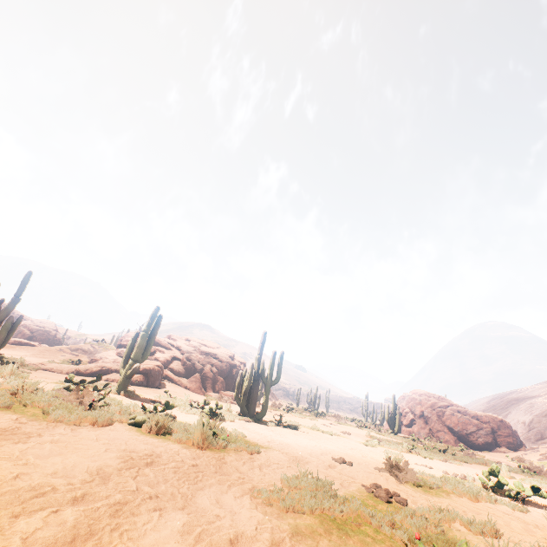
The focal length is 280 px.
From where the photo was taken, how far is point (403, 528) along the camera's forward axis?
303 centimetres

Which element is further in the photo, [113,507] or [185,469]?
[185,469]

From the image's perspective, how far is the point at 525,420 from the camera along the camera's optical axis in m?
41.3

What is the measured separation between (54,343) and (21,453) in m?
43.1

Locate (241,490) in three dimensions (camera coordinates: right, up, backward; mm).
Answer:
(-400, -2695, -3435)

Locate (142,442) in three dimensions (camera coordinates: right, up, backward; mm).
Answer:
(-2225, -2886, -4704)

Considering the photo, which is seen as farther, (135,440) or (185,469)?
(135,440)

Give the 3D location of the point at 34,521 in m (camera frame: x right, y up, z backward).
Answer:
(-1.68, -1.74, -1.94)

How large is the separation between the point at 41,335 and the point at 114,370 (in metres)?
29.5

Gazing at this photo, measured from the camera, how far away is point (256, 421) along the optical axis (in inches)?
447

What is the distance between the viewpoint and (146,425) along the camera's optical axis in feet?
17.6

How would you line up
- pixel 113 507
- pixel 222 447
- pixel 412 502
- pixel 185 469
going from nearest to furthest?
1. pixel 113 507
2. pixel 185 469
3. pixel 412 502
4. pixel 222 447

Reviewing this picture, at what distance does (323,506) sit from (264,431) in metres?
6.64

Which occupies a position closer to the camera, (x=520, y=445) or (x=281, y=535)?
(x=281, y=535)

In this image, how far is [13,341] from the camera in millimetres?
26775

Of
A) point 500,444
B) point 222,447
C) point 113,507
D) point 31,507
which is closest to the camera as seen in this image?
point 31,507

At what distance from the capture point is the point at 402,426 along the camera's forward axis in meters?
29.2

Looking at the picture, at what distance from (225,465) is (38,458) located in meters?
2.42

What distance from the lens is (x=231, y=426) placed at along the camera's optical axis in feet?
28.8

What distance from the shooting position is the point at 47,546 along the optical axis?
1.77 meters

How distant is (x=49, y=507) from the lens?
2.20 m

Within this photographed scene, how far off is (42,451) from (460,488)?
25.0ft

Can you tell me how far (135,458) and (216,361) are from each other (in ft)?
67.7
